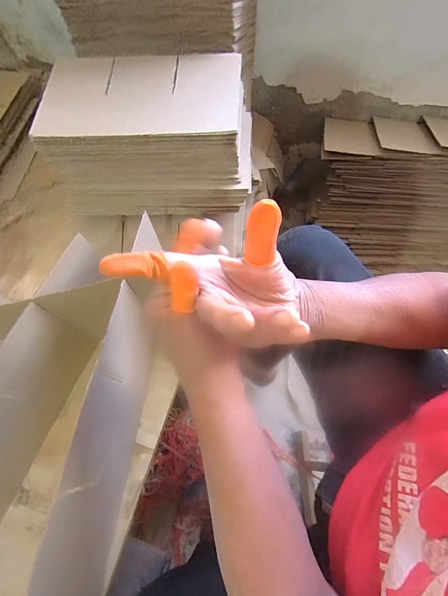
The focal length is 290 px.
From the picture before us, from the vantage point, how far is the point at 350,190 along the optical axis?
790 mm

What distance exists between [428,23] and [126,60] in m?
0.63

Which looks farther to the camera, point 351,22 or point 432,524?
point 351,22

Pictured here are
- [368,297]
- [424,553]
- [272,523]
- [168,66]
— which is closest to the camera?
[424,553]

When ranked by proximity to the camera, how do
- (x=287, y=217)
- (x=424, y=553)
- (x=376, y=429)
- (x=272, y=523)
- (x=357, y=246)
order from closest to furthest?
(x=424, y=553), (x=272, y=523), (x=376, y=429), (x=357, y=246), (x=287, y=217)

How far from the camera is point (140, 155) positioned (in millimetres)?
497

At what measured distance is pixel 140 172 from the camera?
1.700 feet

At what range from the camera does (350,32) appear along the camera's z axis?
0.65 metres

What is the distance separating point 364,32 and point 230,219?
522mm

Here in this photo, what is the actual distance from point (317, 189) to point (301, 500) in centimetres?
98.0

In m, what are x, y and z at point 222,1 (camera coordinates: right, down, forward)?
(-0.003, -0.493, 0.485)

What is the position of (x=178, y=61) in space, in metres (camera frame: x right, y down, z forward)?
(-0.081, -0.424, 0.523)

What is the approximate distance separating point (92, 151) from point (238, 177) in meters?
0.25

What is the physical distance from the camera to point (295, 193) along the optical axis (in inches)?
43.22

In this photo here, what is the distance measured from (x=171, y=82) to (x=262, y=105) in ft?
1.39

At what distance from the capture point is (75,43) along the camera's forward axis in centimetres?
60.1

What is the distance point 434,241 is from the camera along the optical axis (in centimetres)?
84.0

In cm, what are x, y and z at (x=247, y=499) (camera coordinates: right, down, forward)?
(2.0, 16.7, 24.2)

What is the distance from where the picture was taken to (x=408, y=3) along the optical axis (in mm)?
597

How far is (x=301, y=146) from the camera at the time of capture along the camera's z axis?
948 mm

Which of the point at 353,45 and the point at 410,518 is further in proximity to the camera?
the point at 353,45

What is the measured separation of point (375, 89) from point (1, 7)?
3.160 feet

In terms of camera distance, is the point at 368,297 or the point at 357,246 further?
the point at 357,246
